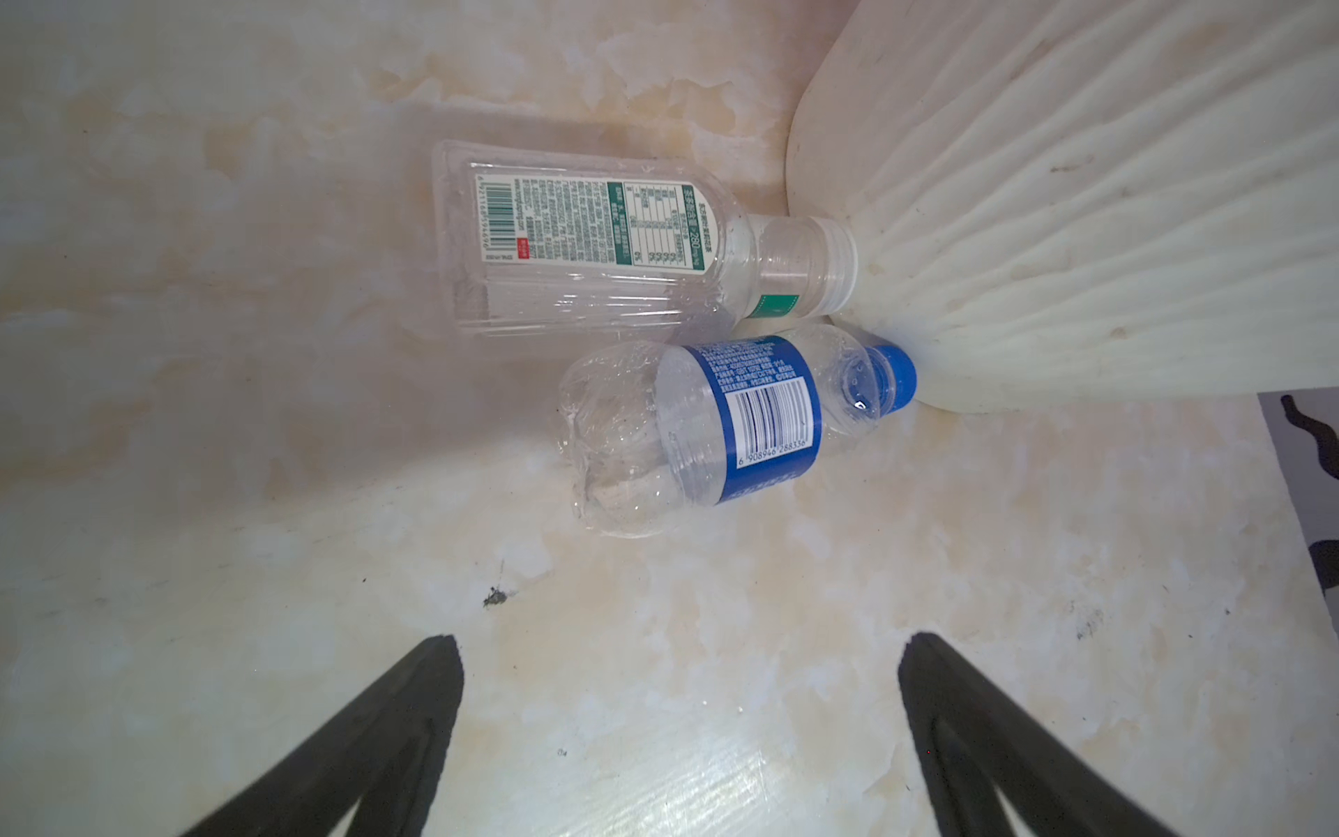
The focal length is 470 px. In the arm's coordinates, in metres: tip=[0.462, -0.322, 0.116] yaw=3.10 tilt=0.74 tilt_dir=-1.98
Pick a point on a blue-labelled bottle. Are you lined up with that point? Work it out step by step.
Blue-labelled bottle: at (725, 419)
Spot straight below the gripper: (595, 588)
Offset right in the image ≈ 0.033 m
Offset up in the image ≈ 0.056 m
Image right, in the arm's axes = (cos(yaw), sin(yaw)) = (cos(3.10), sin(3.10)) = (-0.999, 0.042)
Image up, in the arm's axes = (-sin(yaw), cos(yaw)) = (-0.042, -0.999)
Move = offset right · image right + offset up · image up = 0.033 · (-0.999, 0.042) + 0.056 · (-0.042, -0.999) = (-0.035, -0.055) m
Goal = tip + move = (0.462, -0.322) + (-0.035, -0.055) = (0.427, -0.377) m
Distance to move = √((-0.035)² + (-0.055)²) = 0.065 m
Lined up (within 0.02 m)? 0.065 ≥ 0.02, so no
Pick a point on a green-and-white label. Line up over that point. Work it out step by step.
Green-and-white label: at (594, 239)
Spot straight below the gripper: (595, 588)
Offset right in the image ≈ -0.013 m
Offset up in the image ≈ 0.107 m
Image right, in the arm's axes = (cos(yaw), sin(yaw)) = (cos(3.10), sin(3.10)) = (-0.999, 0.042)
Image up, in the arm's axes = (-sin(yaw), cos(yaw)) = (-0.042, -0.999)
Move = offset right · image right + offset up · image up = -0.013 · (-0.999, 0.042) + 0.107 · (-0.042, -0.999) = (0.008, -0.107) m
Goal = tip + move = (0.462, -0.322) + (0.008, -0.107) = (0.470, -0.429) m
Distance to move = √(0.008² + (-0.107)²) = 0.107 m
Already lined up (within 0.02 m)? 0.107 ≥ 0.02, so no
